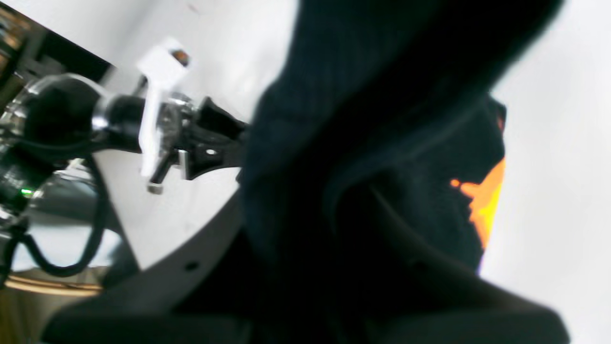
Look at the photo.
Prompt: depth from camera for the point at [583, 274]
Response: Roughly 16.5 cm.

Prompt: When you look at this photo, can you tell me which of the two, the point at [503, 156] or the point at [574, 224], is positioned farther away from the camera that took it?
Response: The point at [503, 156].

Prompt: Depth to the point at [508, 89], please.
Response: Roughly 21.0 cm.

